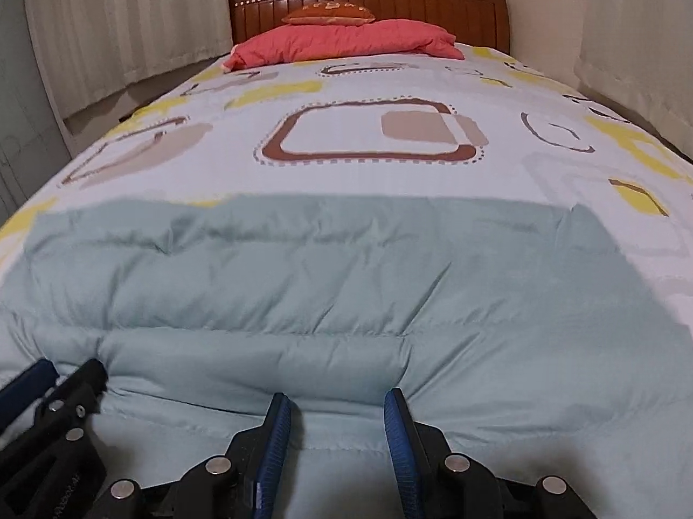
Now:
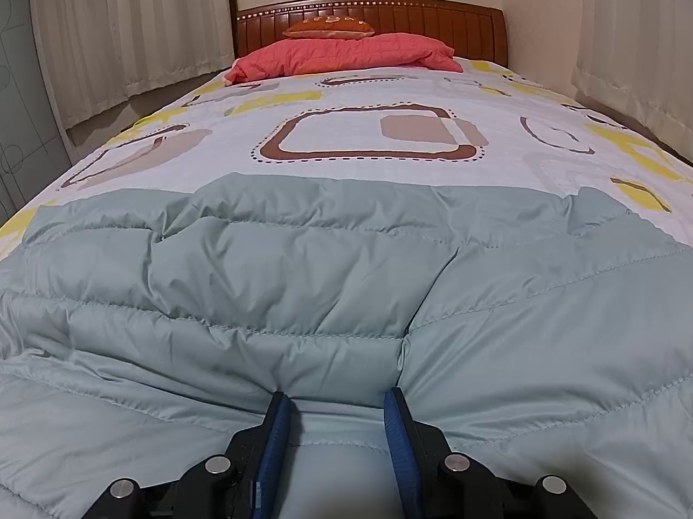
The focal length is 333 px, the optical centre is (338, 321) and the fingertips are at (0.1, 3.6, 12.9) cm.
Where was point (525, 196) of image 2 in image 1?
[519, 210]
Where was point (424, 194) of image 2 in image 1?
[421, 206]
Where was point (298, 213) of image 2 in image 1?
[299, 231]
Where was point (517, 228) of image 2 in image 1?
[511, 238]
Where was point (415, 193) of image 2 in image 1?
[411, 206]
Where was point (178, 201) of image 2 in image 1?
[183, 217]
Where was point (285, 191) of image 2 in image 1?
[286, 211]
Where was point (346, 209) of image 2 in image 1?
[343, 226]
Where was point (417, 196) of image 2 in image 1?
[413, 209]
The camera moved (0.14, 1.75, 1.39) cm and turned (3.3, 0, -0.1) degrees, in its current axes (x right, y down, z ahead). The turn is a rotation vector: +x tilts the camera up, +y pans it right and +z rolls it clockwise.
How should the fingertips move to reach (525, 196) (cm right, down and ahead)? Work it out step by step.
Same point in image 1: (519, 210)
Lens distortion: too large to triangulate
Depth: about 15.6 cm
Right of the camera: about 10.5 cm
Down from the camera: about -7.1 cm
From the fingertips = (right, down, depth) - fingertips = (10.5, -7.1, 15.6) - (0.1, 3.6, 12.9) = (10.4, -10.7, 2.7) cm
Between the fingers? no
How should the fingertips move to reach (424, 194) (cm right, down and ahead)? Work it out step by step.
Same point in image 1: (421, 206)
Lens distortion: too large to triangulate
Depth: about 15.3 cm
Right of the camera: about 4.3 cm
Down from the camera: about -6.4 cm
From the fingertips = (right, down, depth) - fingertips = (4.3, -6.4, 15.3) - (0.1, 3.6, 12.9) = (4.2, -10.0, 2.4) cm
Between the fingers? no
